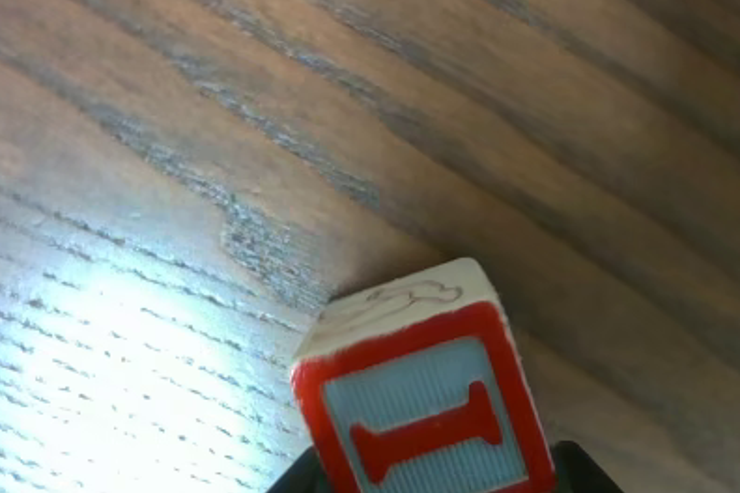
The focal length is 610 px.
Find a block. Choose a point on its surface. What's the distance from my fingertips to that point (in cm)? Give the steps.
Where the fingertips would meet: at (431, 492), depth: about 9.5 cm
Block: at (412, 393), depth: about 8.1 cm
Forward = object depth - fingertip depth = 8.1 - 9.5 = -1.4 cm
Right of the fingertips: about -0.3 cm
Down from the fingertips: about -1.8 cm
Total distance = sqrt(forward^2 + right^2 + down^2) = sqrt((-1.4)^2 + (-0.3)^2 + (-1.8)^2) = 2.3 cm
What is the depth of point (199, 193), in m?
0.10
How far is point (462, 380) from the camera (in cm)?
8.1
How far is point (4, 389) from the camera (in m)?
0.11
